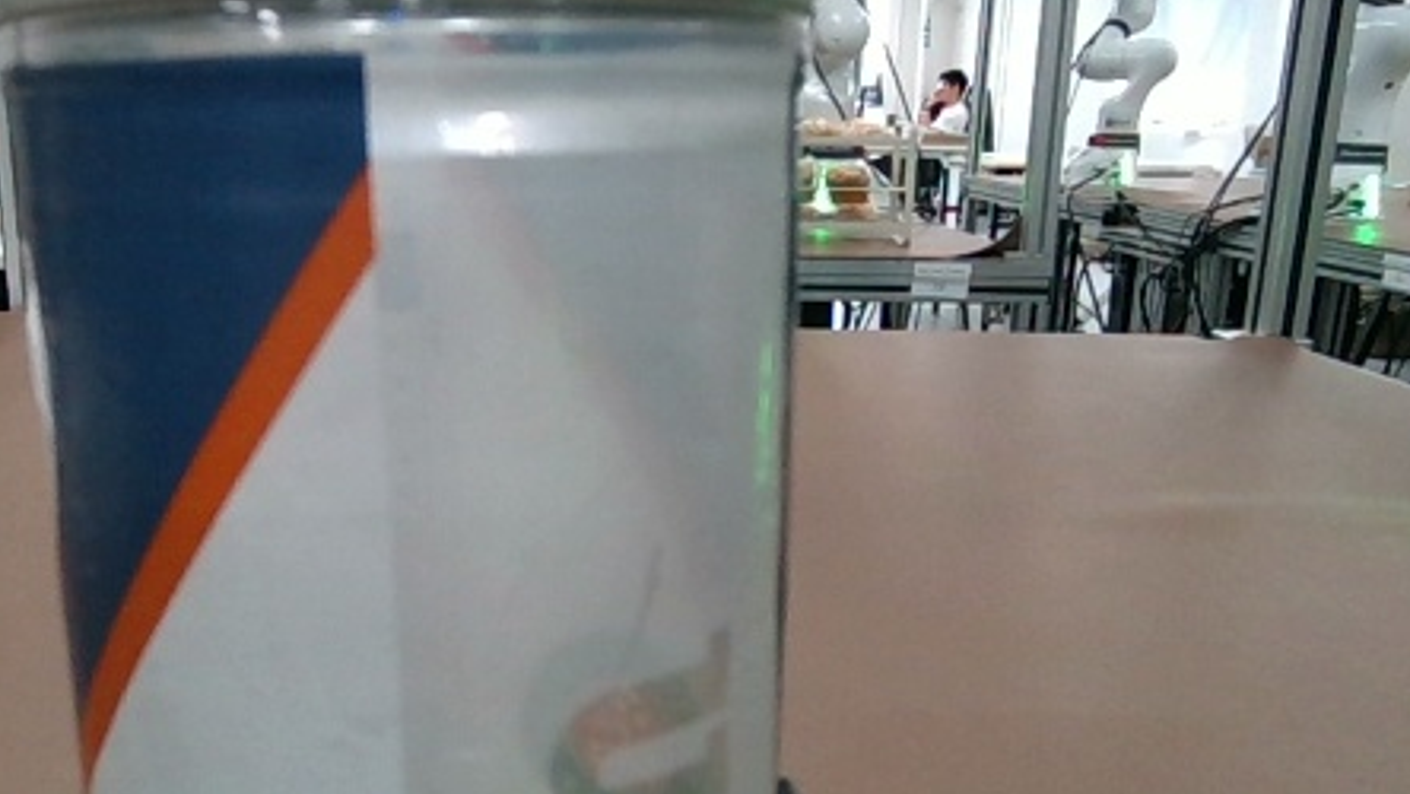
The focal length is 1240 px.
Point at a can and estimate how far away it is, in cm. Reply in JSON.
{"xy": [408, 239], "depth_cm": 8.3}
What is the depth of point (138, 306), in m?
0.09
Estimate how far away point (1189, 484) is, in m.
0.68
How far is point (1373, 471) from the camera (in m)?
0.70
